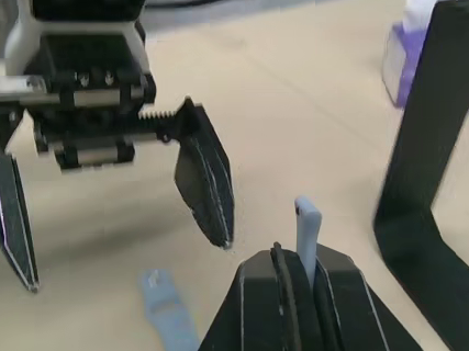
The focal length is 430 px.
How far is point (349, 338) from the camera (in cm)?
6.3
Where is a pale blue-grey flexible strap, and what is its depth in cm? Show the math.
Pixel: (165, 309)
Opposite edges: (156, 328), (188, 313)
Apparent size = √((188 − 156)² + (328 − 313)²) = 35 px
Real size ≈ 2.0 cm
Distance = focal length × real size ÷ apparent size = 430 × 2.0 ÷ 35 = 24.6 cm
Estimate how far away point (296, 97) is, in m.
0.468
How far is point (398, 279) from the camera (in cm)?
28.5
